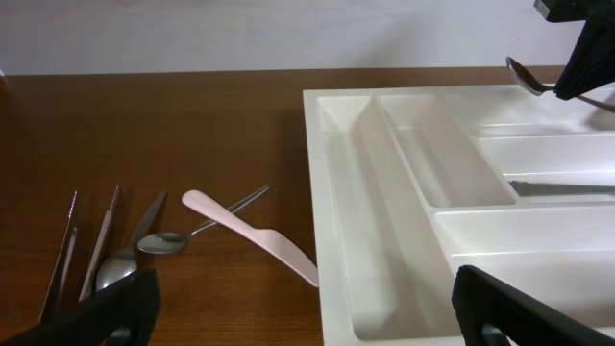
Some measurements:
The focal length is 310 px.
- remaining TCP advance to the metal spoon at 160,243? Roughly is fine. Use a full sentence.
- The approach depth from the fingertips to the metal spoon at 160,243 is about 151 mm.
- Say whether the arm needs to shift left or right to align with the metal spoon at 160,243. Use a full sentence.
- Relative to the end effector, the metal spoon at 160,243 falls on the left.
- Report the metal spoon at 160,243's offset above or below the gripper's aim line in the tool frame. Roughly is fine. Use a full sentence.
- The TCP, moving up or down in the gripper's own frame to center on the metal spoon at 160,243, needs to go 107 mm down.
